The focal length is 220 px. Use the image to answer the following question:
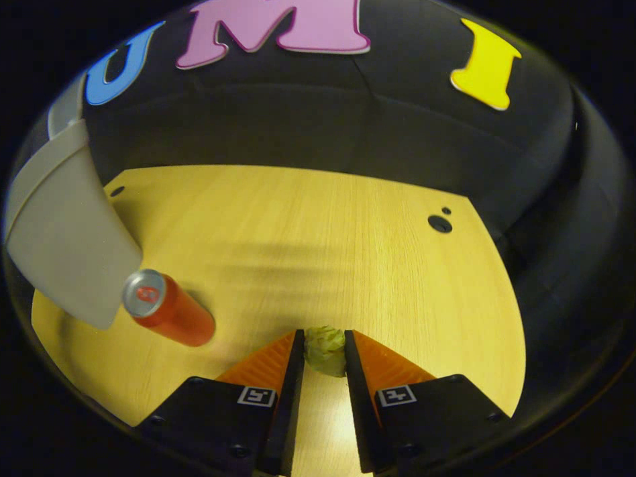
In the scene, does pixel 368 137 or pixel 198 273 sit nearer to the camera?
pixel 198 273

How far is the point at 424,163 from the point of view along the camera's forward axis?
0.439 m

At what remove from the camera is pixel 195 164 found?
49.6 cm

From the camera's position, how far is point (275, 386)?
72mm

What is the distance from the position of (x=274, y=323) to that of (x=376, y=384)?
6.80 inches

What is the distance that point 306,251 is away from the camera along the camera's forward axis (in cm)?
30.9

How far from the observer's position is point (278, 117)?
373 millimetres

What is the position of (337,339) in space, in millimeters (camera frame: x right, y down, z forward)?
(13, 76, 126)

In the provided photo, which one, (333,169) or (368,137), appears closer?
(368,137)

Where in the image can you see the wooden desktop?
(312, 244)

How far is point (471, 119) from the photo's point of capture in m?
0.300

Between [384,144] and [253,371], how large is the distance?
48.5 centimetres

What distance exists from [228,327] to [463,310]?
1.051 feet

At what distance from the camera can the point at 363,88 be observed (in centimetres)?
29.8

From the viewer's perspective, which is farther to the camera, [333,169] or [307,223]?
[333,169]

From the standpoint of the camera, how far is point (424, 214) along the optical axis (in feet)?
1.350

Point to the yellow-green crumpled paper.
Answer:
(327, 350)

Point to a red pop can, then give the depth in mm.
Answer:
[171,310], 138 mm

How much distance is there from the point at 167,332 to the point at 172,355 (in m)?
0.080

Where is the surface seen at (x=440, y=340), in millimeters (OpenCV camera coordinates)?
(158, 147, 212)
